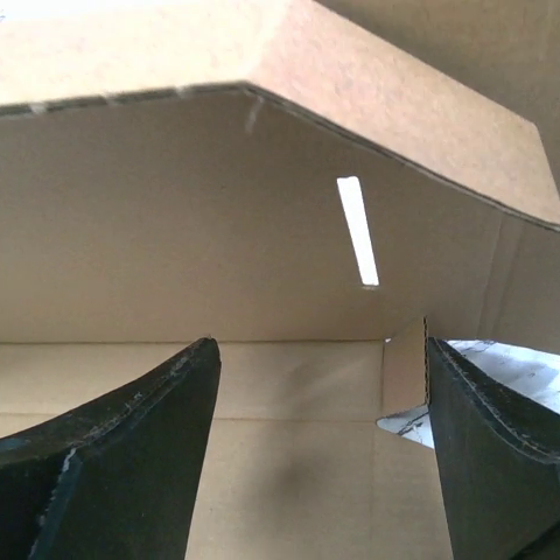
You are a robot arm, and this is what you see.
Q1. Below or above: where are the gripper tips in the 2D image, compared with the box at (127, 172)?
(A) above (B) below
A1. B

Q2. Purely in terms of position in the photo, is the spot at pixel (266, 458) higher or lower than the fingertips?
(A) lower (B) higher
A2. A

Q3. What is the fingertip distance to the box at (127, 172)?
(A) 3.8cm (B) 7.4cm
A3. B

